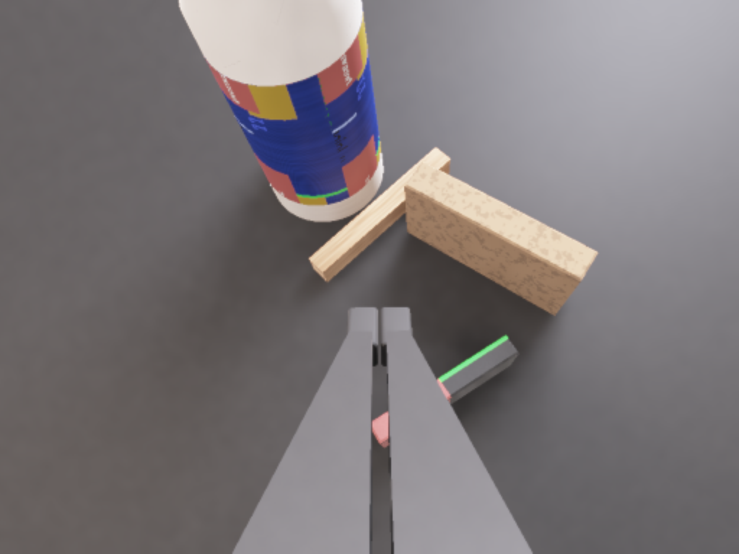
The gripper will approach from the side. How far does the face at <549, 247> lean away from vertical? 90 degrees.
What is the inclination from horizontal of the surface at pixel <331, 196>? 90 degrees.
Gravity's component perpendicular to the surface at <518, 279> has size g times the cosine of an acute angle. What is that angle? 90 degrees.
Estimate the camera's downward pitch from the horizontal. 68 degrees.
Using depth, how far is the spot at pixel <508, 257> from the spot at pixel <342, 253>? 7 centimetres.
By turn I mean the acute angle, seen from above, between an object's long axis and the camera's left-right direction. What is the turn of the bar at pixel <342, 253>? 43 degrees.
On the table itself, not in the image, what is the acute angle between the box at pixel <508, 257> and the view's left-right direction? 35 degrees.
